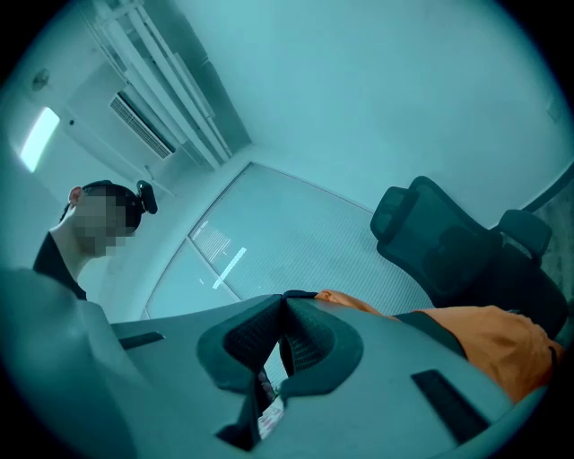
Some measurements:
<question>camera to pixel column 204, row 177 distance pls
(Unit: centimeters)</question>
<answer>~165.7 centimeters</answer>
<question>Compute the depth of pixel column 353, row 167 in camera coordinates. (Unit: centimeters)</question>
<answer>~103.8 centimeters</answer>
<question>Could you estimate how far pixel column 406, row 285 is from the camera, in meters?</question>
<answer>~0.712 meters</answer>
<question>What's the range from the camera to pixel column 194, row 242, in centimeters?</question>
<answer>~126.4 centimeters</answer>
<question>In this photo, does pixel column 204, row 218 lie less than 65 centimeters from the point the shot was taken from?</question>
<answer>No</answer>
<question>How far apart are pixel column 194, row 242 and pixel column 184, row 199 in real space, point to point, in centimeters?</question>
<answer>~75.4 centimeters</answer>
